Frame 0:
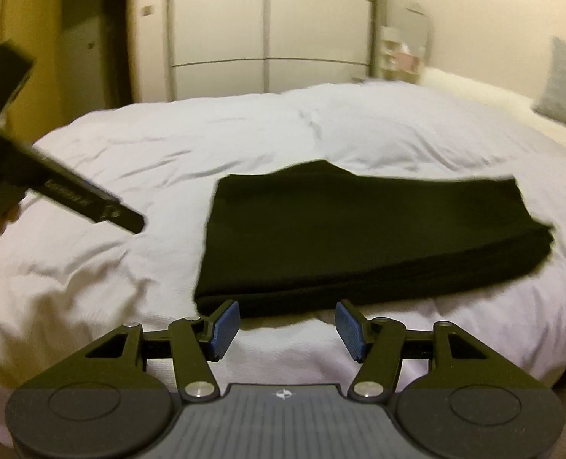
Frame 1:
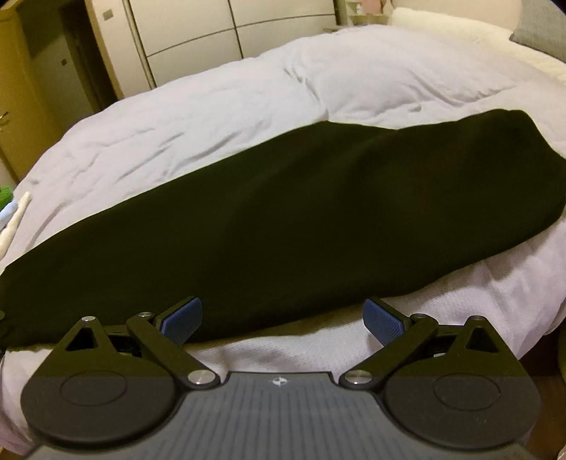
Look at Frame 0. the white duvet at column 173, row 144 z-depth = 0.66 m
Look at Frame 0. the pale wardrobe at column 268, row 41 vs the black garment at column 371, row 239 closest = The black garment
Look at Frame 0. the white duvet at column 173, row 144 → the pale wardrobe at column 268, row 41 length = 2.07 m
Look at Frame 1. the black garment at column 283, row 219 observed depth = 0.22 m
